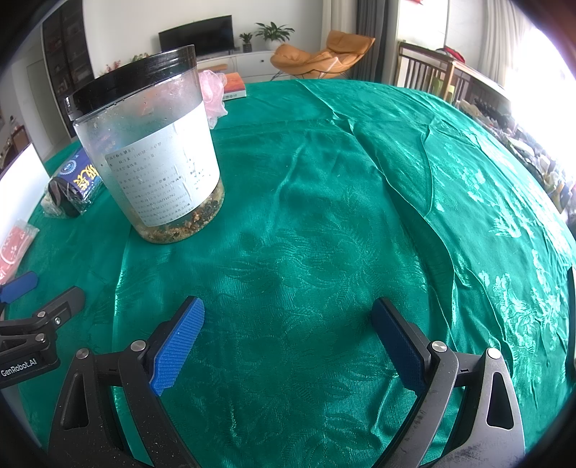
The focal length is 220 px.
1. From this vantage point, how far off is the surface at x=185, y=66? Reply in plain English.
From where the picture was taken, the surface at x=185, y=66 is about 73 mm away.
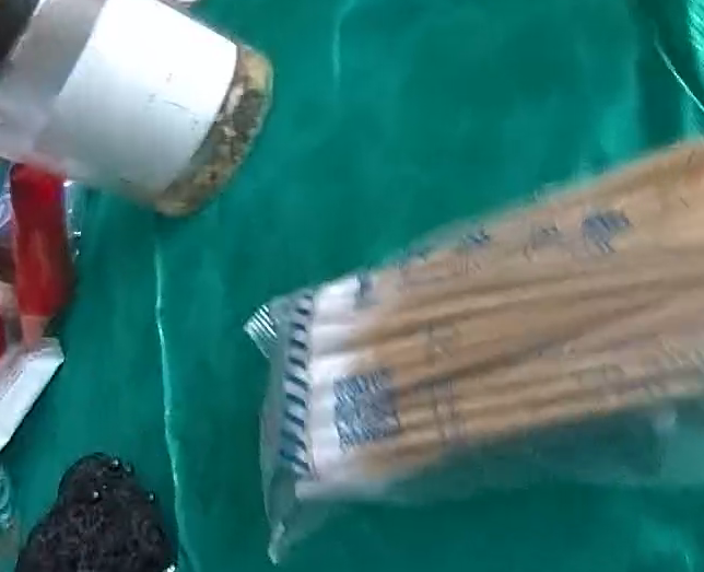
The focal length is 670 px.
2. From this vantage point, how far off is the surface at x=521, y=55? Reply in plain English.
From where the picture was taken, the surface at x=521, y=55 is about 208 mm away.
